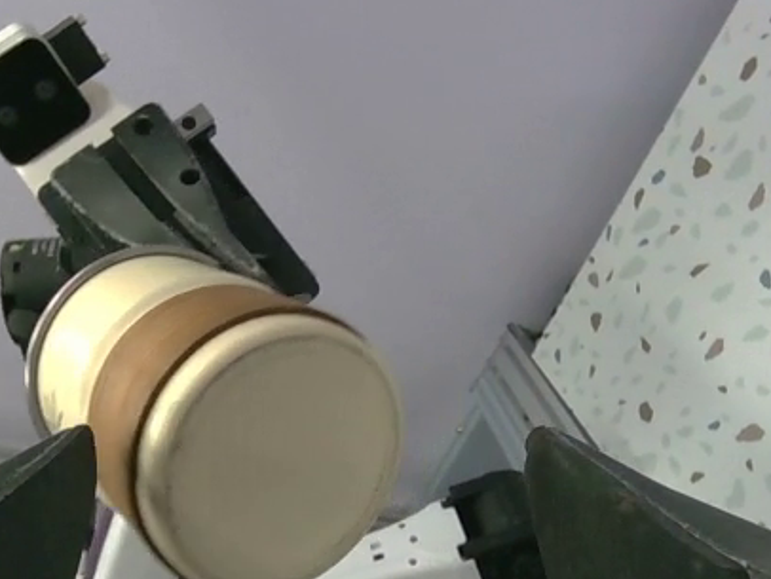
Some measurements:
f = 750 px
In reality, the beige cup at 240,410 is 0.059 meters wide.
